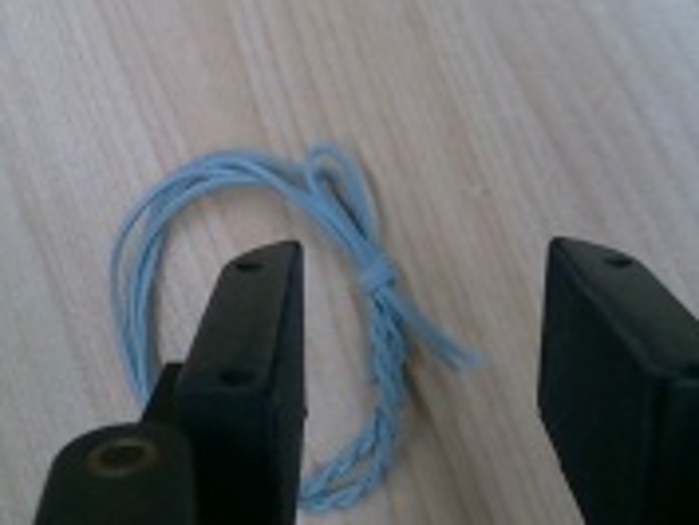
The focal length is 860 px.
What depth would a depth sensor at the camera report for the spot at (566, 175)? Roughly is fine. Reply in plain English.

Depth: 15 cm.

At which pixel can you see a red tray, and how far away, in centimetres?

I can't answer that: there isn't a red tray in the photo.

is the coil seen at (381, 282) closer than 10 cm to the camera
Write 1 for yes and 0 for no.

0

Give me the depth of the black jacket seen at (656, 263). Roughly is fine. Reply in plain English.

I can't tell, because I don't see any black jacket.

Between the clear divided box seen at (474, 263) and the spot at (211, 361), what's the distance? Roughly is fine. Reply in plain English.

No clear divided box in view, so I can't say.

